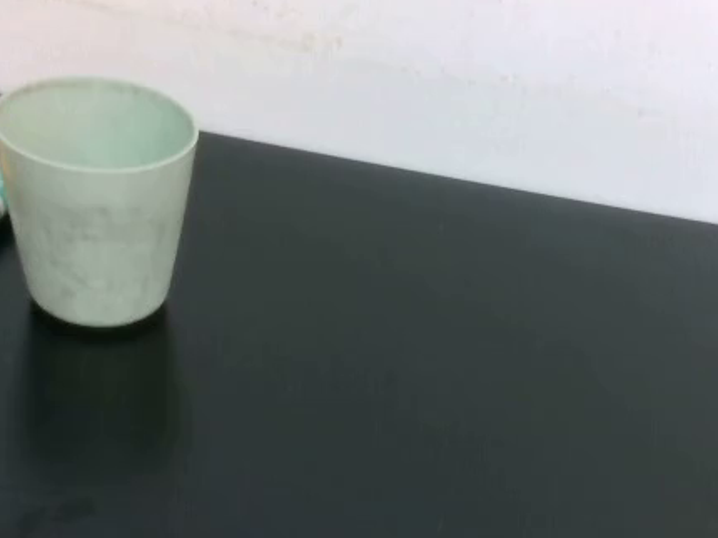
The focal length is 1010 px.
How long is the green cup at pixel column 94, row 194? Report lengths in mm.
109 millimeters
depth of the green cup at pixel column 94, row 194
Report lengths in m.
0.40 meters
